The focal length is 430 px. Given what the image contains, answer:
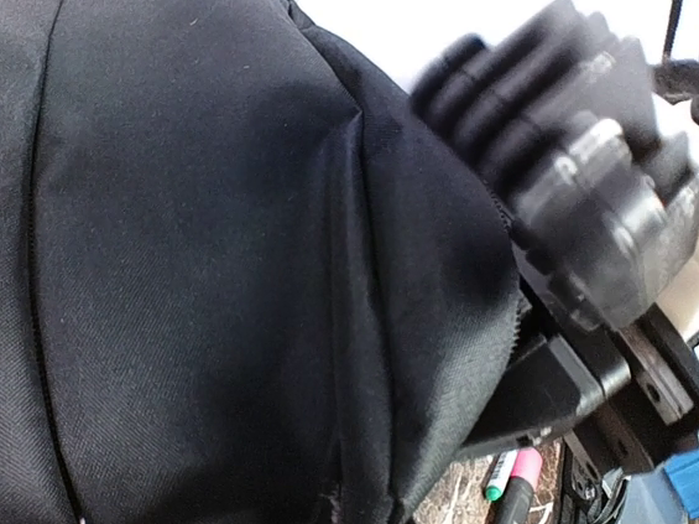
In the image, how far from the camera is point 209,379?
10.0 cm

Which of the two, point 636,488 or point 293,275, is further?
point 636,488

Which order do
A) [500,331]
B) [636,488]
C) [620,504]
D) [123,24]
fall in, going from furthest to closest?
[636,488] → [620,504] → [123,24] → [500,331]

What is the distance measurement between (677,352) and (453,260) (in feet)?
0.219

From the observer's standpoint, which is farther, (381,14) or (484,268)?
(381,14)

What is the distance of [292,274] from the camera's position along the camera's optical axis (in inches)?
4.48

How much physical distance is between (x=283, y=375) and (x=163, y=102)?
96 millimetres

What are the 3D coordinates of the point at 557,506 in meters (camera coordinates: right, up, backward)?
(0.179, -0.209, -0.293)

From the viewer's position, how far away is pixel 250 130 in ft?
0.407

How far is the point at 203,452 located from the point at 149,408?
0.017m

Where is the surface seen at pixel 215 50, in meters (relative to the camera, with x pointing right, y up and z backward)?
(-0.049, 0.077, -0.137)

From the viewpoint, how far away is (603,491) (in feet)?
1.124

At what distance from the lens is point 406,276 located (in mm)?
88

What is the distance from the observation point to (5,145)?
9.7 centimetres

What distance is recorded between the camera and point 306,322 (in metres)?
0.110

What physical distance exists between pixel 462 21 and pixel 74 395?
550 millimetres

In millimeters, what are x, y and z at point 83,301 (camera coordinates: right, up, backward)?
(-69, -10, -95)

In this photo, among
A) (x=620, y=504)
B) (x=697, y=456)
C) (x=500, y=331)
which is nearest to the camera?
(x=500, y=331)

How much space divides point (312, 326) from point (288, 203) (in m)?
0.035

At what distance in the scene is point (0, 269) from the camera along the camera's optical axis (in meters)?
0.086

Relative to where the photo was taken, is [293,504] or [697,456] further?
[697,456]

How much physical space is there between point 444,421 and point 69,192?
0.378ft

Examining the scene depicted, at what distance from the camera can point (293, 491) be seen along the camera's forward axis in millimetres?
96
